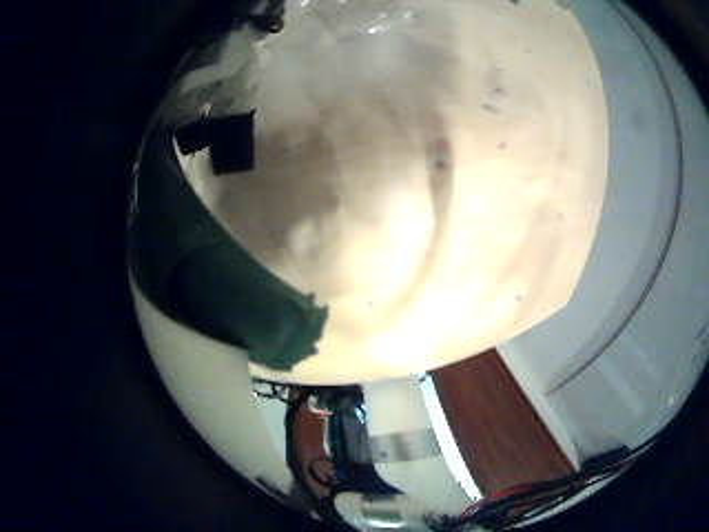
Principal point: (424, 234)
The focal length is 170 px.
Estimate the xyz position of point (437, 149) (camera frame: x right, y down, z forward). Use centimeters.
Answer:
(0.7, -4.9, 9.1)

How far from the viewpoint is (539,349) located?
0.78 meters

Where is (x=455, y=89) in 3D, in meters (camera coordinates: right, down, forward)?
(0.018, -0.086, 0.079)

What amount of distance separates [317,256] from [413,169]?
0.08 meters

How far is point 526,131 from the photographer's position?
9.9cm

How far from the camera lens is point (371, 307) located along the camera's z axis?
0.395ft

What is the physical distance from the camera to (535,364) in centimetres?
79.0

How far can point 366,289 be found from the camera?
113mm

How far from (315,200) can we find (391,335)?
130 mm

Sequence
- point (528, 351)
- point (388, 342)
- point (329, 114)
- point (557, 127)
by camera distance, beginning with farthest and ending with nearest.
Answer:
point (528, 351)
point (388, 342)
point (557, 127)
point (329, 114)

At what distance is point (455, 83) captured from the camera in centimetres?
7.7

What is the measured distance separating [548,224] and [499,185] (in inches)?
3.05

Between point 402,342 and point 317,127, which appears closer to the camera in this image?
point 317,127

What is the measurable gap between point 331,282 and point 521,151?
0.17m

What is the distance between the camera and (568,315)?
25.66 inches

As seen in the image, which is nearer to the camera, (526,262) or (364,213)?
(364,213)

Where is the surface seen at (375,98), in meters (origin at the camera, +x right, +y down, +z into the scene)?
(-0.027, -0.073, 0.072)

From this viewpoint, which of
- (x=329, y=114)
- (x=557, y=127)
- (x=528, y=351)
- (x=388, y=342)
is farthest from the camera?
(x=528, y=351)

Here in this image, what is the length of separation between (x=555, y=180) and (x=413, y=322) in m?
0.18

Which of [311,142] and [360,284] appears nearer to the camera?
[311,142]

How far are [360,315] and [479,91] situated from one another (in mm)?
183

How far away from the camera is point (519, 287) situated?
0.16m

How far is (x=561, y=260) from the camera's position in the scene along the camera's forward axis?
6.74 inches
